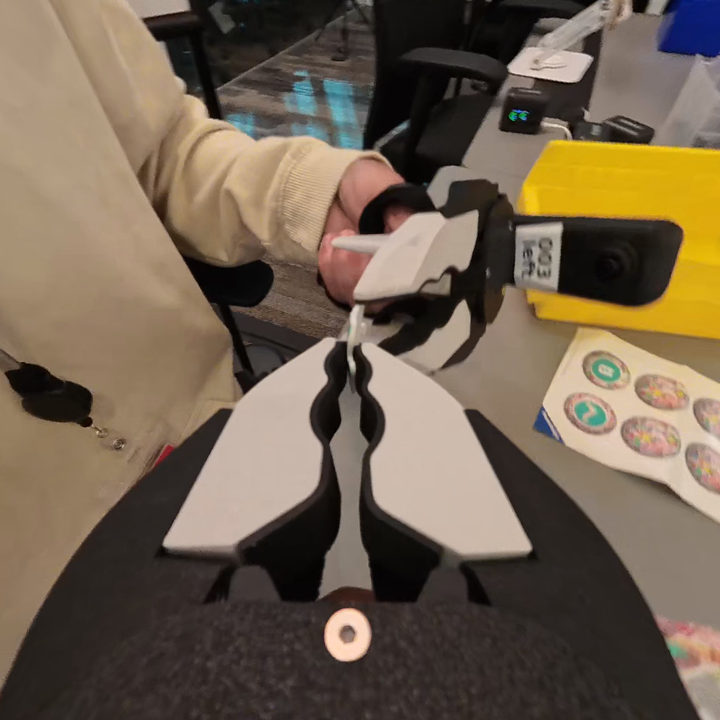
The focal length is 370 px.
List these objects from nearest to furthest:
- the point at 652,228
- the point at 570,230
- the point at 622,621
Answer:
the point at 622,621 → the point at 652,228 → the point at 570,230

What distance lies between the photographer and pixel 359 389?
4.95 inches

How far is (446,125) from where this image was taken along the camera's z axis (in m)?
1.171

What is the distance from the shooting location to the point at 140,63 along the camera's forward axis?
1.008 ft

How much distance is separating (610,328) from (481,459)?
0.425 m

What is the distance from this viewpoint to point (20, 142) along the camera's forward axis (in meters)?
0.210

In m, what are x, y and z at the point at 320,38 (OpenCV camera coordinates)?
(-0.345, -2.793, 3.421)

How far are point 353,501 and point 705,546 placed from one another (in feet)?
0.886

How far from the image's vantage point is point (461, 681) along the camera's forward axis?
0.142 ft

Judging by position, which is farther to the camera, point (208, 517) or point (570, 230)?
point (570, 230)

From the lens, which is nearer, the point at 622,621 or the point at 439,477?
the point at 622,621

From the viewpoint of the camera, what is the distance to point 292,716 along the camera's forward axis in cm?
4.0

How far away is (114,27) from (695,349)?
597mm

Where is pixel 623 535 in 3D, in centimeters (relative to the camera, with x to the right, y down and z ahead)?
(20.4, 13.8, 28.7)

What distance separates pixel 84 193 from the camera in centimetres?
24.5

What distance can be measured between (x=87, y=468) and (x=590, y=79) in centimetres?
124.8

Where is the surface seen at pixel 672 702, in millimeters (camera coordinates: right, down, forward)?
(39, 43, 45)

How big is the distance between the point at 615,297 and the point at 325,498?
0.668 feet

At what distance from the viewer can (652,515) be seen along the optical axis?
0.972 ft

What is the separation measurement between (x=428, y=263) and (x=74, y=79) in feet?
0.871

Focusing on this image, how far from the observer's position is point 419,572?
2.64 inches

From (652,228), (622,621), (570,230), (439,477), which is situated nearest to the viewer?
(622,621)
